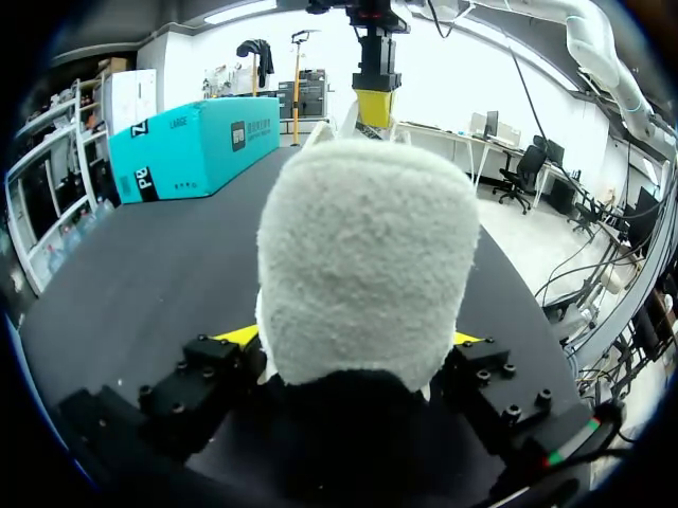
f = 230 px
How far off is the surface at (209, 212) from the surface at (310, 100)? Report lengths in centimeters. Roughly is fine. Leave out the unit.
259
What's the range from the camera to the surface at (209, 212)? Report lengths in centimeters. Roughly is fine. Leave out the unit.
26
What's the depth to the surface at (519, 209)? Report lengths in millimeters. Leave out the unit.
2406
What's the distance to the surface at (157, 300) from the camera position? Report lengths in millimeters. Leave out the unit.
138
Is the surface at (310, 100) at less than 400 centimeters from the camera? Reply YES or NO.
YES
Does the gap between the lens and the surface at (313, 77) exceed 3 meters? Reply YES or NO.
NO
